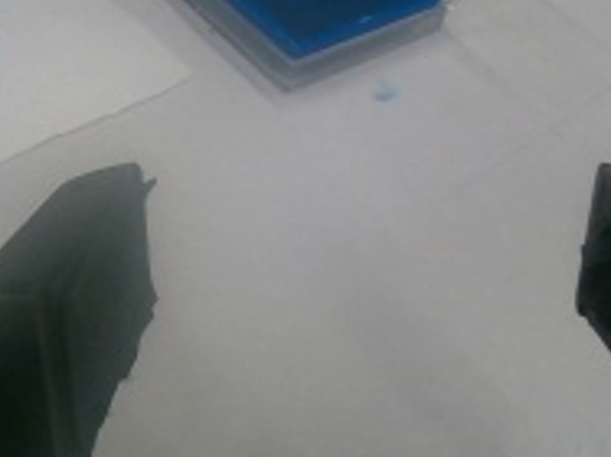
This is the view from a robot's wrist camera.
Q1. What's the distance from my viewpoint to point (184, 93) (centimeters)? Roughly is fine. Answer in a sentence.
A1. The distance from the camera to point (184, 93) is 23 centimeters.

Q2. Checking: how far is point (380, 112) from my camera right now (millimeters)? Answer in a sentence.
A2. Looking through the camera, point (380, 112) is about 247 millimeters away.

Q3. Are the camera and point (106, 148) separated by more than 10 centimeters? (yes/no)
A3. yes

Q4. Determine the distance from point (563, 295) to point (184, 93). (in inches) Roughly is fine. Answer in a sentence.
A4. A straight line from point (563, 295) to point (184, 93) would be 5 inches long.

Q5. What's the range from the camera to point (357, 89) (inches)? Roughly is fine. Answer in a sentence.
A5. In camera coordinates, point (357, 89) has a depth of 10 inches.

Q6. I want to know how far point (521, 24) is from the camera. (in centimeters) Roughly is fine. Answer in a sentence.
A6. In camera coordinates, point (521, 24) has a depth of 31 centimeters.

